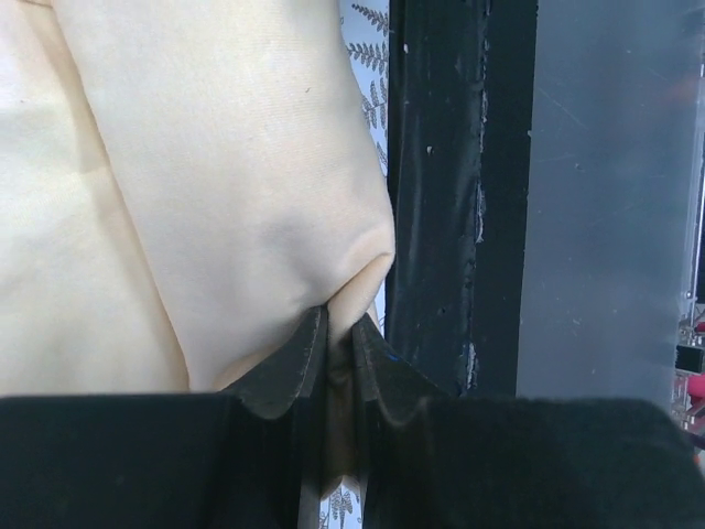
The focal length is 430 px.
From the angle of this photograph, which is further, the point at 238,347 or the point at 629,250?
the point at 629,250

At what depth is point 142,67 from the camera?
113 mm

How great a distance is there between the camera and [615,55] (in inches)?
14.26

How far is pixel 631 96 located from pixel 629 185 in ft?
0.265

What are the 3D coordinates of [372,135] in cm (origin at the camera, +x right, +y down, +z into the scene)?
(1.4, -6.3, 20.3)

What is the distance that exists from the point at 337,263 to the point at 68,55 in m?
0.096

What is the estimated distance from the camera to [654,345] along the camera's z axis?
1.614 ft

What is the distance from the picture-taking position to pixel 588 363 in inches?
14.93

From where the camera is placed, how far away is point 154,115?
0.115 meters

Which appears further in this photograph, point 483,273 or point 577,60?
point 577,60

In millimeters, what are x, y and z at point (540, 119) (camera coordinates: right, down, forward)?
(135, -102, 294)

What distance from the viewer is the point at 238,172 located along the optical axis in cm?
11.7

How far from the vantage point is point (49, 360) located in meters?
0.126

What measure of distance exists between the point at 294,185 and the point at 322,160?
1.1cm

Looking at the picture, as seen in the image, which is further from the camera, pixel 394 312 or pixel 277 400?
pixel 394 312

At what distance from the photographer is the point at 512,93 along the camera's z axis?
27.1cm

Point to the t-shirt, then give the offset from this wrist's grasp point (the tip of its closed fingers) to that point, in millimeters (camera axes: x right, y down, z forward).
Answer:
(220,175), offset (-32, -43, -32)

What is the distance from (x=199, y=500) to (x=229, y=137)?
10.0 cm
